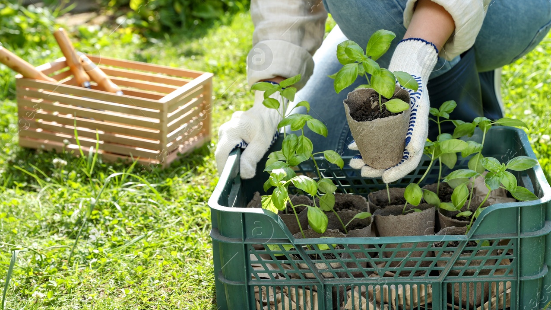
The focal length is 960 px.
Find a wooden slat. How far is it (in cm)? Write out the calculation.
Location: (91, 103)
Endpoints: (18, 91), (162, 114)
Size in the image = √((162 − 18)² + (114 − 91)²) = 146 px
Actual size ≈ 22.2 cm
Depth = focal length × actual size / size in the image = 960 × 22.2 / 146 = 146.0 cm
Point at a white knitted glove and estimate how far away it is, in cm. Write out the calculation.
Location: (419, 127)
Endpoints: (390, 182), (424, 39)
Size in the image = √((424 − 390)² + (182 − 39)²) = 147 px
Actual size ≈ 17.3 cm
Depth = focal length × actual size / size in the image = 960 × 17.3 / 147 = 113.0 cm
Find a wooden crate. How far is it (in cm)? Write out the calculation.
Location: (117, 118)
Endpoints: (18, 111), (210, 112)
Size in the image = √((210 − 18)² + (112 − 111)²) = 192 px
Actual size ≈ 29.6 cm
Depth = focal length × actual size / size in the image = 960 × 29.6 / 192 = 148.0 cm
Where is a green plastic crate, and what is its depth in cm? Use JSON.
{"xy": [385, 262], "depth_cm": 112.7}
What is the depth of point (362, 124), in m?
1.09
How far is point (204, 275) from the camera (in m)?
1.20
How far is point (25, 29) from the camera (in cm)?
192.1
